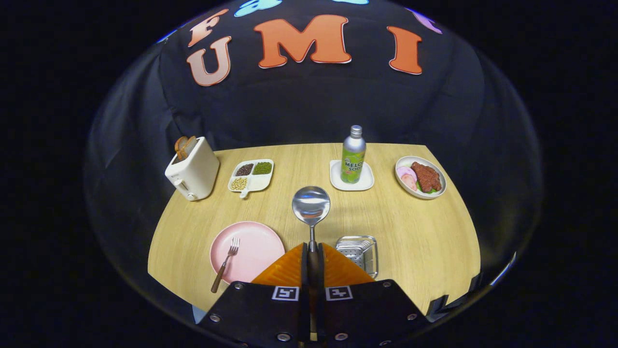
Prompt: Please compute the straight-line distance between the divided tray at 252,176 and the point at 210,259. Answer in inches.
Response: 13.3

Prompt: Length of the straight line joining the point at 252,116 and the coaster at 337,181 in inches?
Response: 21.0

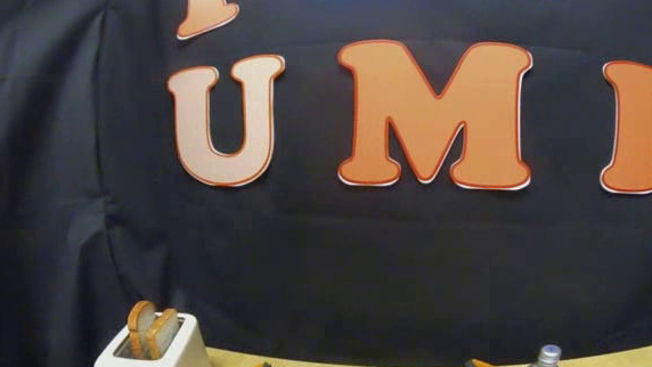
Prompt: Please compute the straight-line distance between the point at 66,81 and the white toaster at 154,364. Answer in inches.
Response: 35.1

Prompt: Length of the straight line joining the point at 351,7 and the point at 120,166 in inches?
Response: 28.7

